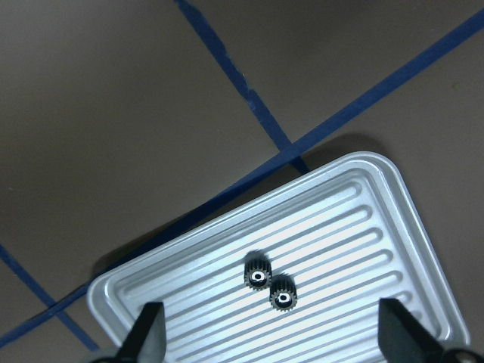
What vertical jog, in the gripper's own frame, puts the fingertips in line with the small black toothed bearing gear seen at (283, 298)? down 4.7 cm
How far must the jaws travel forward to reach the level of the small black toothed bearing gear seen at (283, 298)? ~11.2 cm
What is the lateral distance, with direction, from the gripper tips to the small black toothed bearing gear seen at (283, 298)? right 1.9 cm
